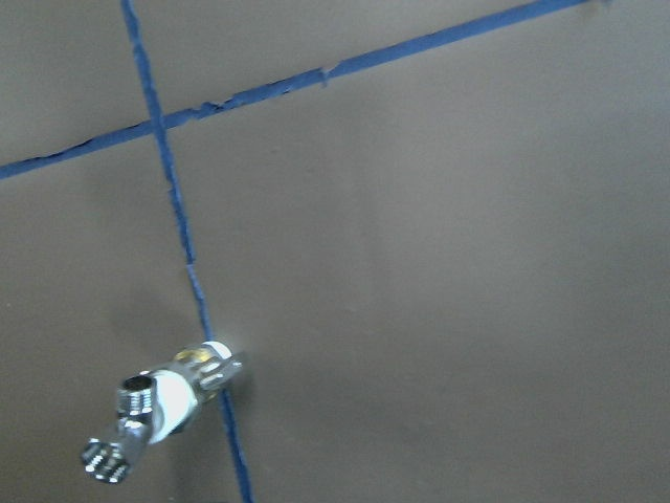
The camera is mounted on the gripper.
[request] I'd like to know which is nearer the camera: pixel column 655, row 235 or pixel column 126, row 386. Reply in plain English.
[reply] The nearer one is pixel column 126, row 386.
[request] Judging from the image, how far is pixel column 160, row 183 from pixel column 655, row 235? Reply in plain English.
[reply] Estimated: 0.34 metres.
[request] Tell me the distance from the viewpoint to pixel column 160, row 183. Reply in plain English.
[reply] Roughly 0.36 metres.
